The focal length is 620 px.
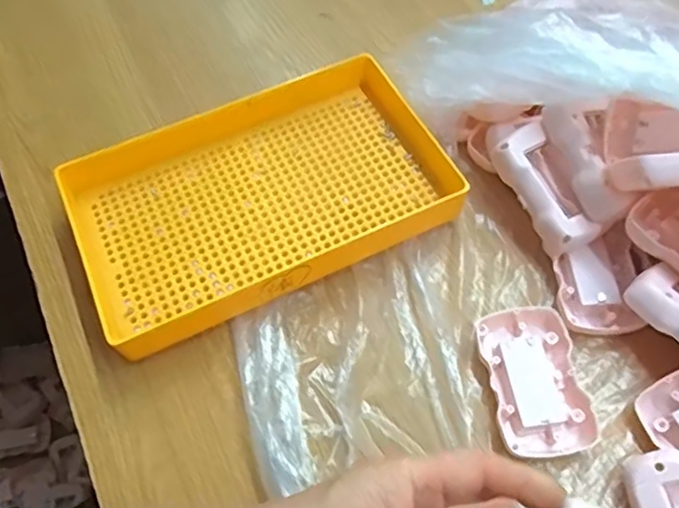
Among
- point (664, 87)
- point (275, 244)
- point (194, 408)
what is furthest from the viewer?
point (275, 244)

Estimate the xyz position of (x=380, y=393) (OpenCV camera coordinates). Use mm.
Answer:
(24, 84, 374)

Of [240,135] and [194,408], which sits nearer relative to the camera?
[194,408]

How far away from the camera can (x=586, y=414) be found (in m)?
0.356

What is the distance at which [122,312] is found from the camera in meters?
0.394

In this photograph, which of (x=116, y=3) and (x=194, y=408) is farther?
(x=116, y=3)

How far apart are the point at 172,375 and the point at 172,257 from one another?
8.0 centimetres

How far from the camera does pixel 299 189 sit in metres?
0.446

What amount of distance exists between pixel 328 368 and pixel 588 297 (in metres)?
0.171

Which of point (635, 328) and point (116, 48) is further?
point (116, 48)

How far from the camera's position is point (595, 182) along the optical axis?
1.278 ft

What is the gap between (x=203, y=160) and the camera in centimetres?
45.8

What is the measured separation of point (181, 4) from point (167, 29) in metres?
0.036

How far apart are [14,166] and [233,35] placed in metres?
0.216

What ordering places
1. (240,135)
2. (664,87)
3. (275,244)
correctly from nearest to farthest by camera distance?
(664,87) → (275,244) → (240,135)

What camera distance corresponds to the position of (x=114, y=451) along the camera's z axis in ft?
1.195

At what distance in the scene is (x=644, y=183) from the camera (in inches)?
13.68

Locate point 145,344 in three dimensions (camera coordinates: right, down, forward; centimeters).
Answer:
(-11.5, 5.4, 36.8)

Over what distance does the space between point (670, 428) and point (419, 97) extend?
0.847 ft

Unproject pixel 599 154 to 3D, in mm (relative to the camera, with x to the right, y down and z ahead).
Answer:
(165, -64, 395)

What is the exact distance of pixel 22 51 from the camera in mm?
546

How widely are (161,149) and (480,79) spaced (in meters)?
0.228

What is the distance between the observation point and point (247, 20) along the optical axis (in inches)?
22.34
